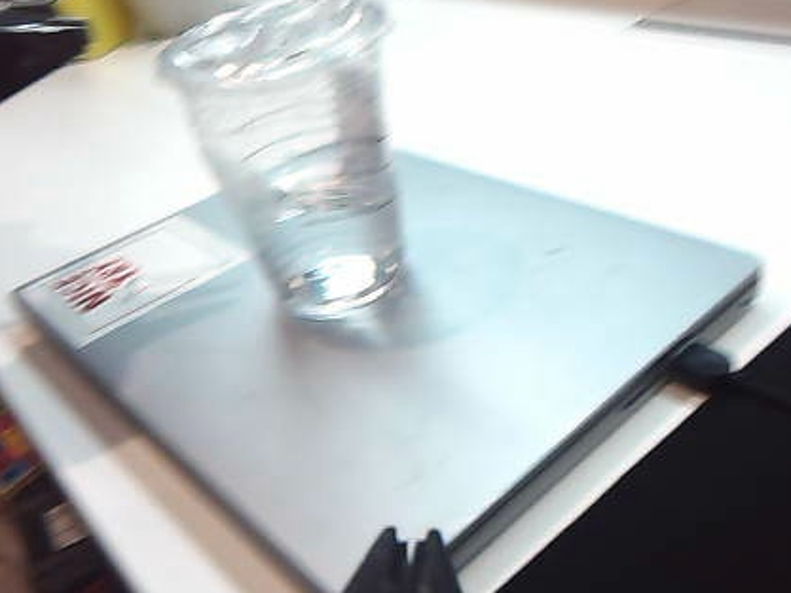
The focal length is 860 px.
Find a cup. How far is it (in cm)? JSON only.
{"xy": [275, 76], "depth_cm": 32.8}
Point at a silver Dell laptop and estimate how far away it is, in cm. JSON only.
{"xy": [418, 413], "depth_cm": 32.4}
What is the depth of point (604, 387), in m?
0.320
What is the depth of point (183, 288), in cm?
43.8
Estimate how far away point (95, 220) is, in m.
0.585
